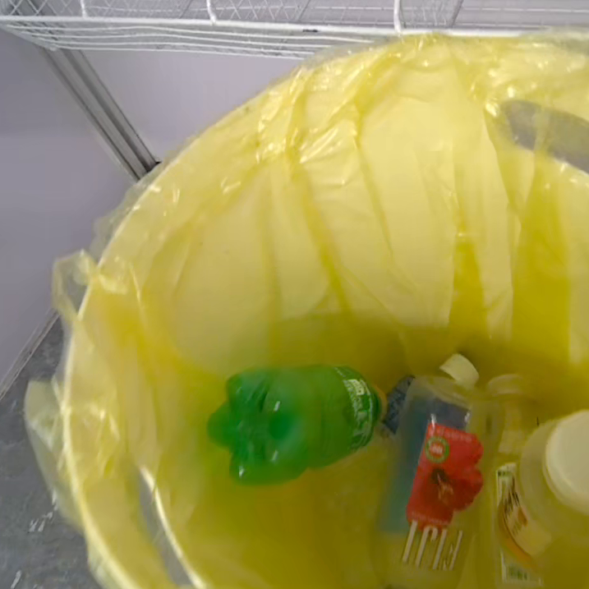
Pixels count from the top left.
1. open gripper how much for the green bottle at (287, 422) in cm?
6.3 cm
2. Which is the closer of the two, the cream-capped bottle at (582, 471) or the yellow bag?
the cream-capped bottle
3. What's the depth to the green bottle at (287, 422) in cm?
30.9 cm
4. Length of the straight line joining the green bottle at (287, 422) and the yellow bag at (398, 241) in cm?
13.6 cm
